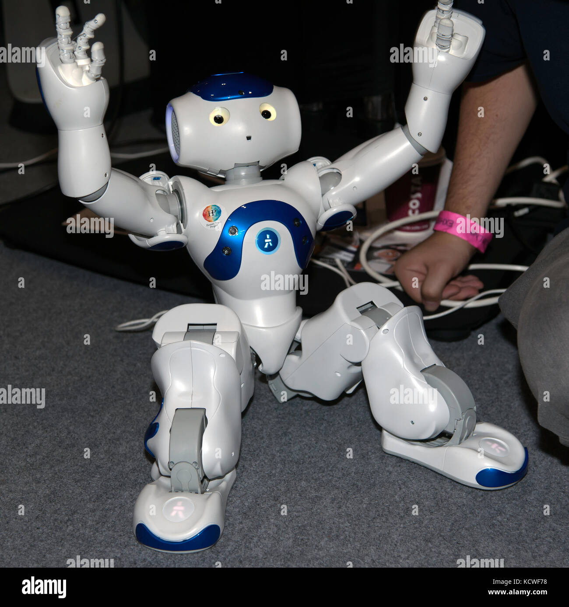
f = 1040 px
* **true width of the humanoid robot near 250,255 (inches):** 12
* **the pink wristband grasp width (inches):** 1
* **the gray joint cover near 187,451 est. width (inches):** 1
